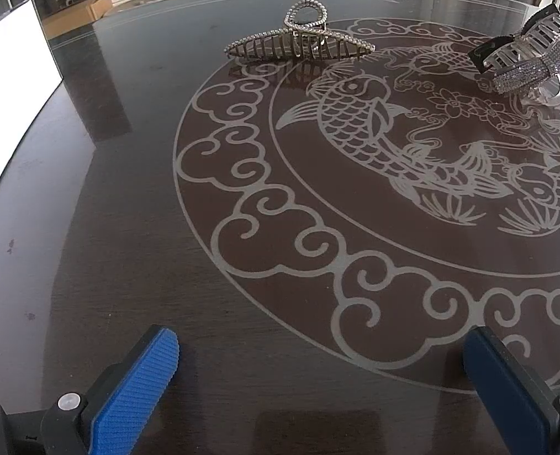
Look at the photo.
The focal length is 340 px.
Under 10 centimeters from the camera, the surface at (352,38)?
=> Nope
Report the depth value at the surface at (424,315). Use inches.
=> 4.5 inches, roughly.
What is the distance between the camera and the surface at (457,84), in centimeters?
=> The camera is 20.2 centimeters from the surface at (457,84).
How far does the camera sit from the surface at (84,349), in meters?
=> Looks like 0.118 meters.
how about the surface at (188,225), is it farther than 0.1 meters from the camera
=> Yep
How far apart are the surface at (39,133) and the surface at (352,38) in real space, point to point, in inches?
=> Close to 9.8 inches.
